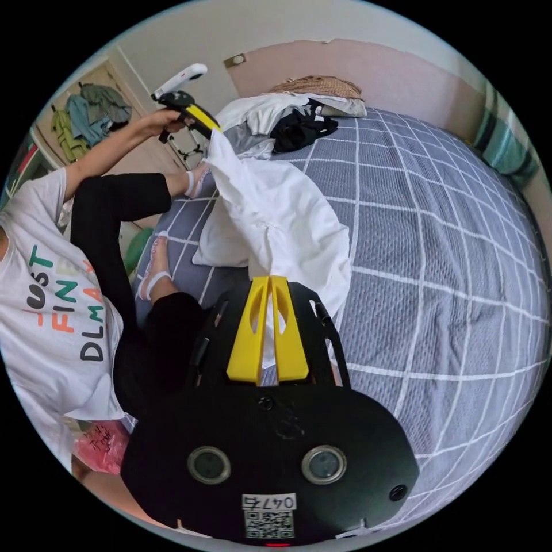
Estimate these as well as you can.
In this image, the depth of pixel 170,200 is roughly 0.483 m.
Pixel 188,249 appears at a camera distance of 0.464 m.
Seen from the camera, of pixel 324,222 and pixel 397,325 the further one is pixel 324,222.
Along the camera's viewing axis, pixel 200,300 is 0.391 m out.
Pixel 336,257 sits 0.297 m from the camera.
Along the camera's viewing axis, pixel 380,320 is 0.265 m out.
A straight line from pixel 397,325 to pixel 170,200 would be 0.775 m long.
